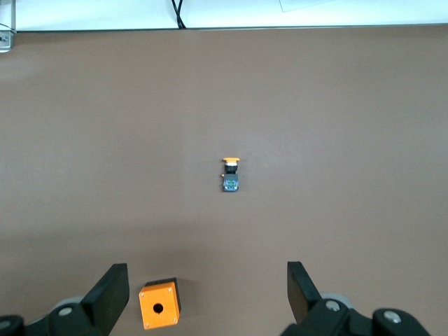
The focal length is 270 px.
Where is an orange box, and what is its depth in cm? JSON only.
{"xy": [159, 295], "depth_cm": 57.0}
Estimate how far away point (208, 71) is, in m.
0.658
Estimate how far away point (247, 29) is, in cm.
66.6
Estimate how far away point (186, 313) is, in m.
0.629
